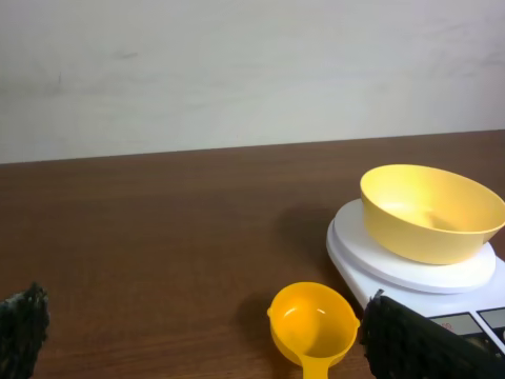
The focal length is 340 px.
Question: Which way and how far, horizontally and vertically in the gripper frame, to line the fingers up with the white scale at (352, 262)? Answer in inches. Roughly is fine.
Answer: Right by 5 in, down by 5 in

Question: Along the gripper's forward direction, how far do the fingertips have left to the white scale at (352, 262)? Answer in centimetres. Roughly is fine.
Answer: ~19 cm

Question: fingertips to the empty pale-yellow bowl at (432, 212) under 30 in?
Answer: Yes

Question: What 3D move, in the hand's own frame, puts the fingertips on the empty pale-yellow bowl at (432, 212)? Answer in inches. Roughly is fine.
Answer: Right by 9 in, down by 4 in, forward by 9 in

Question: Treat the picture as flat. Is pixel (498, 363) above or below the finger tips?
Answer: Below

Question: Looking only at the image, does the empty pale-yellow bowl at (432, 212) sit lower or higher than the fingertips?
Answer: Higher

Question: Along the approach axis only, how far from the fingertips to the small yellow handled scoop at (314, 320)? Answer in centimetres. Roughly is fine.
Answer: ~12 cm

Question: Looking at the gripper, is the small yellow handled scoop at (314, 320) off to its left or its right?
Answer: Right

